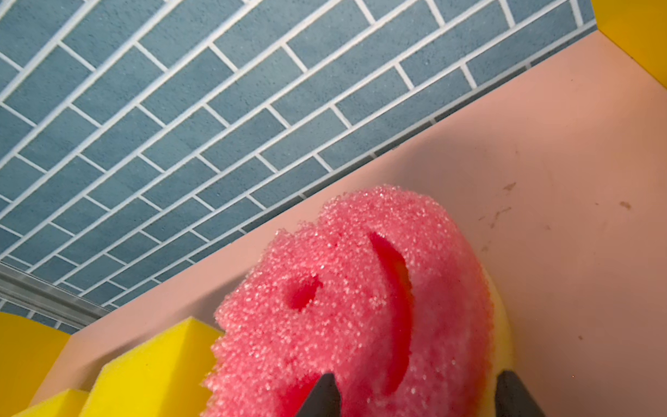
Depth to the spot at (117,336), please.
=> 34.3 centimeters
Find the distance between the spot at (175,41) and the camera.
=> 41.9 centimeters
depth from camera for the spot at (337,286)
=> 12.2 centimeters
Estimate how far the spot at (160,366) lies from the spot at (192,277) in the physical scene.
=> 11.8 centimeters
